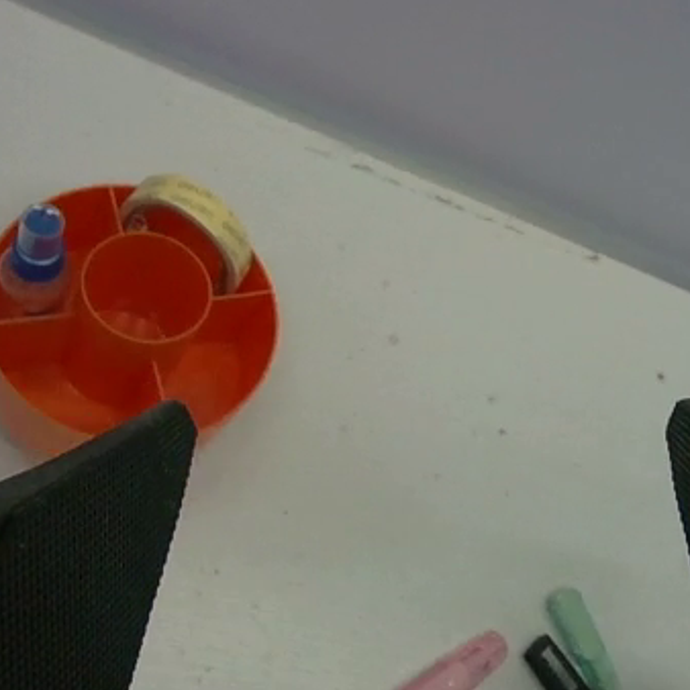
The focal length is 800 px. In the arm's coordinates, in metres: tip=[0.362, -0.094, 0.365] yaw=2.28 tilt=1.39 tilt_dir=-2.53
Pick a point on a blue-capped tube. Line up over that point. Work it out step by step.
Blue-capped tube: pixel (39, 248)
Spot straight below the gripper: (124, 665)
Gap right in the image ≈ -0.086 m
Gap up in the image ≈ 0.147 m
Image right, in the arm's axes = (cos(yaw), sin(yaw)) = (cos(2.28), sin(2.28)) = (-0.651, 0.759)
Image up, in the arm's axes = (-sin(yaw), cos(yaw)) = (-0.759, -0.651)
Move = gap right × image right + gap up × image up = -0.086 × (-0.651, 0.759) + 0.147 × (-0.759, -0.651) = (-0.056, -0.161) m
New position = tip + move = (0.362, -0.094) + (-0.056, -0.161) = (0.306, -0.255) m
Distance to move = √((-0.056)² + (-0.161)²) = 0.170 m
Lined up before the move (within 0.02 m)? 0.170 ≥ 0.02, so no
